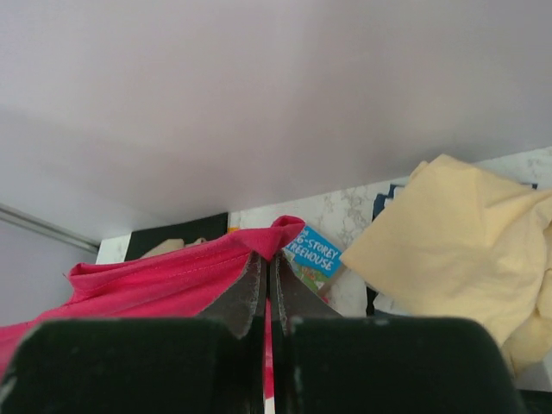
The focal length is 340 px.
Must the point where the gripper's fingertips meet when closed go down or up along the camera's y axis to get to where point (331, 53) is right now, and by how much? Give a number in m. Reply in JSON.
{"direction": "up", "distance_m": 0.211}

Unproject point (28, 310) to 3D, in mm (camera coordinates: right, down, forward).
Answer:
(-616, 258, 834)

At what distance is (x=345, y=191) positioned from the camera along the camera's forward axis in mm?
695

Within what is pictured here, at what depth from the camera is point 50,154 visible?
24.34 inches

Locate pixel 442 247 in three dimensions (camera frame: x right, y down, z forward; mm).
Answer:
(227, 54, 454)

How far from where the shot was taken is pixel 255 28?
38.8cm

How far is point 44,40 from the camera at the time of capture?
0.408 m

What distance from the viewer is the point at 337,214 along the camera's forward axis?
2.236 feet

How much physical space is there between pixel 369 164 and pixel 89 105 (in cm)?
47.4

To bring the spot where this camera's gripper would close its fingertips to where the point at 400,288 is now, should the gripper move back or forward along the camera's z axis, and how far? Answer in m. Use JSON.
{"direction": "forward", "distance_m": 0.290}

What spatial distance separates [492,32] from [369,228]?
283 millimetres

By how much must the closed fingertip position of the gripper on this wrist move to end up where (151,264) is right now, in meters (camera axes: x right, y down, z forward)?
(-0.062, 0.009, 0.026)

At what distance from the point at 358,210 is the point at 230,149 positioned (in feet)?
0.900

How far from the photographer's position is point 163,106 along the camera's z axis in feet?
1.648

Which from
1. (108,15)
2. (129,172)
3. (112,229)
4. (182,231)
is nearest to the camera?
(108,15)

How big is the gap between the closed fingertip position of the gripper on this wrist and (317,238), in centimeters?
50.8

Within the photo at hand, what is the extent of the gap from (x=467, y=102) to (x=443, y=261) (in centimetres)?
23.1

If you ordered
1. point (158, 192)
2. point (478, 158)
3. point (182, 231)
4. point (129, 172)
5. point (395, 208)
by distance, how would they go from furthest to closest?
point (182, 231) → point (158, 192) → point (129, 172) → point (478, 158) → point (395, 208)

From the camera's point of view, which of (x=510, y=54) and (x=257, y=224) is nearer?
(x=510, y=54)

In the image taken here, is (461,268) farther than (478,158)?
No

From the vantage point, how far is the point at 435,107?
0.487m

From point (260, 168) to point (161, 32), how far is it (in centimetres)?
29.9

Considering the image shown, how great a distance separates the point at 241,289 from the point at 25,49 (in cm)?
49.8

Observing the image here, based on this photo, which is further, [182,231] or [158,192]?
[182,231]

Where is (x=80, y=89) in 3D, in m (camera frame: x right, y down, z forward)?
(-0.276, -0.169, 0.476)

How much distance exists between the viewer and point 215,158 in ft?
2.019

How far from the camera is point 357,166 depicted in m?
0.626
